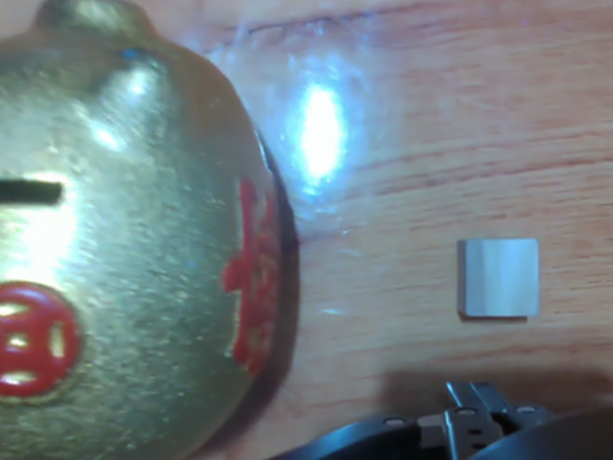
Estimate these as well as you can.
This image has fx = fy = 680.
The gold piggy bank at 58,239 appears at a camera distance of 7.0 inches.
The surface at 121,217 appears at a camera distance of 7.2 inches.
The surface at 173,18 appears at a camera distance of 11.8 inches.
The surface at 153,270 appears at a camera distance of 7.3 inches.
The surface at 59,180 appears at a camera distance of 7.1 inches.
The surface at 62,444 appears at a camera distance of 7.2 inches.
